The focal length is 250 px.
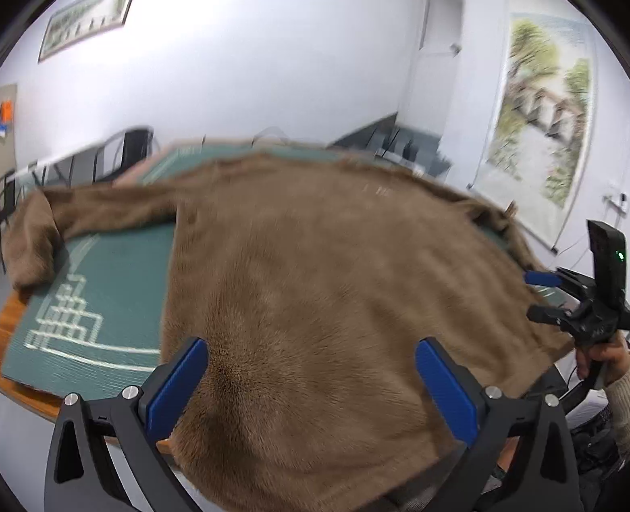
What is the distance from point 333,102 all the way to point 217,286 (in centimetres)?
231.1

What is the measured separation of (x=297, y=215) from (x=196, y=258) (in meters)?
0.144

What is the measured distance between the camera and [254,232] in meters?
0.254

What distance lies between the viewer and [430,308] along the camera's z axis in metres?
0.196

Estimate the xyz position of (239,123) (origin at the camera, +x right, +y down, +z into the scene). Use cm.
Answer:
(-64.7, -115.8, 185.3)

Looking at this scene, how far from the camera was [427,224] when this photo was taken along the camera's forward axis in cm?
36.4

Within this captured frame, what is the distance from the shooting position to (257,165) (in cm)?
45.6

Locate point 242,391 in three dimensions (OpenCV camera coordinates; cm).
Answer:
(-3.9, 7.4, 11.6)

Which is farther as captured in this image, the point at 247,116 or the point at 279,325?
the point at 247,116

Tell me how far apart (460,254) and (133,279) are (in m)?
0.383

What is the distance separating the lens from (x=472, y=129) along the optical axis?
1.341m

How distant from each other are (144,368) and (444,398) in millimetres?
163

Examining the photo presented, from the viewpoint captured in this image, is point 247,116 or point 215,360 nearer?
point 215,360

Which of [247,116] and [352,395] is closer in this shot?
[352,395]

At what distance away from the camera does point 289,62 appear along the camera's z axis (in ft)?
5.390

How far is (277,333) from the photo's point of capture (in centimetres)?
15.4

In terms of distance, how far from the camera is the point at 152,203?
0.871ft

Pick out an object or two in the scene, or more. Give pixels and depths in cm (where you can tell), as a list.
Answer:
- green mat (98,299): 14.5 cm
- spread brown sweater (316,283): 20.3 cm
- wooden table (10,315)
